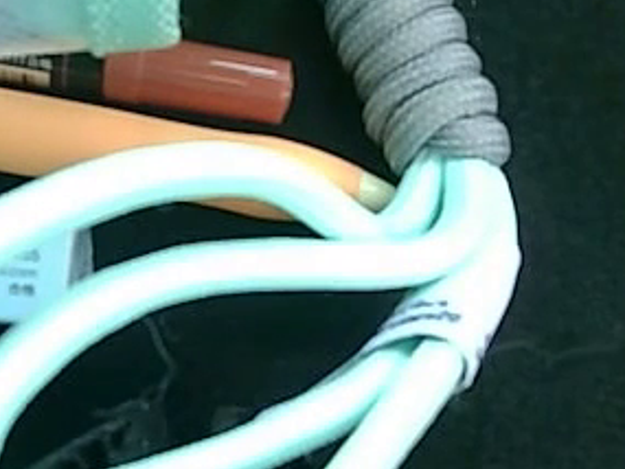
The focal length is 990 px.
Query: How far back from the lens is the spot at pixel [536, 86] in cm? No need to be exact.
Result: 16 cm
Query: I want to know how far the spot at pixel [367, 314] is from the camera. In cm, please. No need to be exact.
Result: 15 cm
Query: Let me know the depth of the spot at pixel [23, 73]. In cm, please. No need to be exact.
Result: 14 cm
